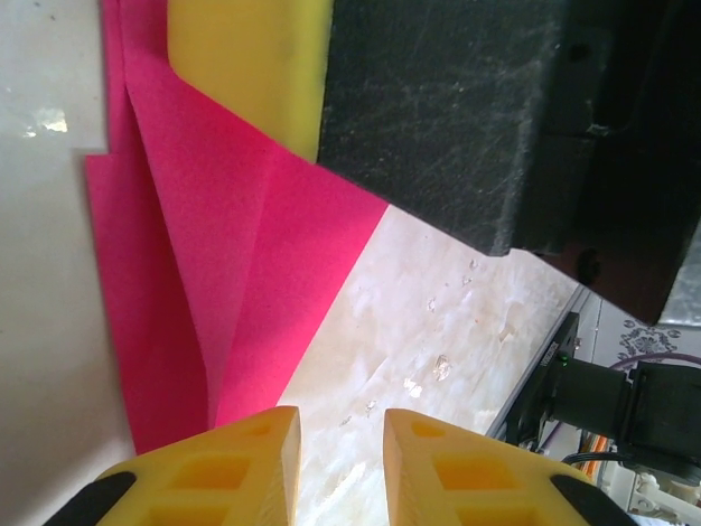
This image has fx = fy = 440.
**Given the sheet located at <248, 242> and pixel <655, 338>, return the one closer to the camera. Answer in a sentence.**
Of the sheet located at <248, 242> and pixel <655, 338>, the lower depth value goes to the sheet located at <248, 242>.

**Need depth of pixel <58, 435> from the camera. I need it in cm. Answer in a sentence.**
The estimated depth of pixel <58, 435> from the camera is 8.3 cm.

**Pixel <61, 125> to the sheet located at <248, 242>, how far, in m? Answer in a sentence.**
The actual distance between pixel <61, 125> and the sheet located at <248, 242> is close to 0.047 m.

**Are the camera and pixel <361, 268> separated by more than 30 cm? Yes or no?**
no

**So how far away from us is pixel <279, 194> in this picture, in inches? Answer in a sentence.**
In this image, the depth of pixel <279, 194> is roughly 4.6 in.

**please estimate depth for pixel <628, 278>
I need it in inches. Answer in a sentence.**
Relative to the camera, pixel <628, 278> sits at a depth of 2.4 in.

